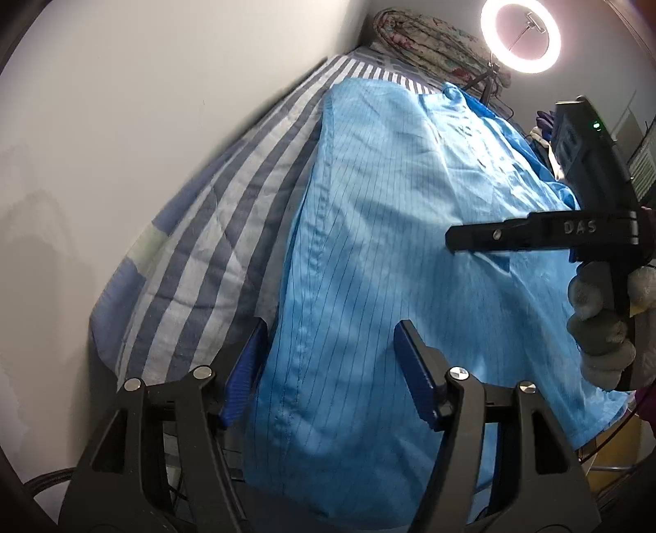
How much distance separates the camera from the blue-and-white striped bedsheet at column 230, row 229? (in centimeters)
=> approximately 15cm
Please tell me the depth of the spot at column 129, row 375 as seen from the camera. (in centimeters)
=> approximately 9cm
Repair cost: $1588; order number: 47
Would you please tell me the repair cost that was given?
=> $1588
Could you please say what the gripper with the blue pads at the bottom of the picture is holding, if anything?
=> Its jaws are open and it does not appear to be holding anything.
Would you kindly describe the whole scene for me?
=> A large piece of light-blue cloth with thin stripes is spread over a bed with a striped cover, next to a plain wall. A folded patterned quilt and a lit ring light are at the far end. Black gripper jaws with blue pads are in the foreground, and a gloved hand holds another black device on the right.
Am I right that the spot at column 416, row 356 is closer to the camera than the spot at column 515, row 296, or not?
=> yes
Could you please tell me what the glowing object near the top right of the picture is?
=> A lit ring light
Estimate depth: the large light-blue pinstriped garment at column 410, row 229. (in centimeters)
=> approximately 19cm
